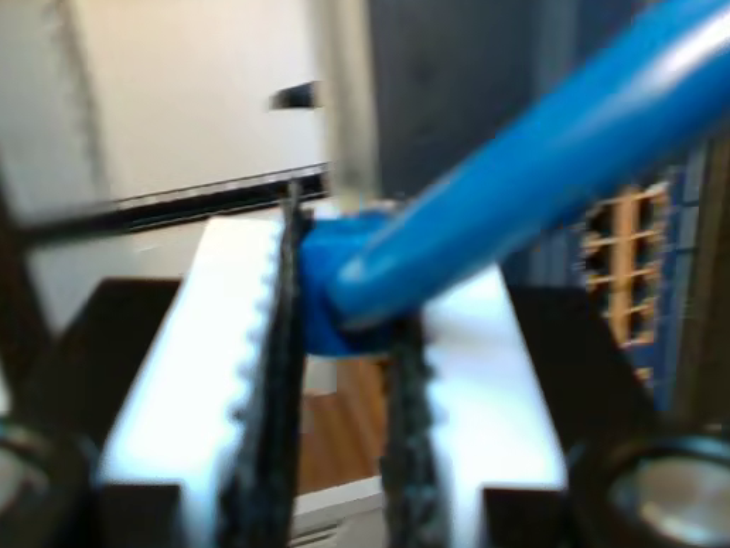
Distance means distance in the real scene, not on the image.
- Straight-line distance, the point at (x=575, y=391) to the point at (x=604, y=398)?
- 3mm
- Straight-line distance, the point at (x=181, y=361) to the point at (x=456, y=360)?
- 25mm
- Straight-line distance, the point at (x=508, y=361) to the point at (x=113, y=431)?
- 36mm
- Work out how far the point at (x=508, y=361) is from the camera's viewpoint.
- 82mm
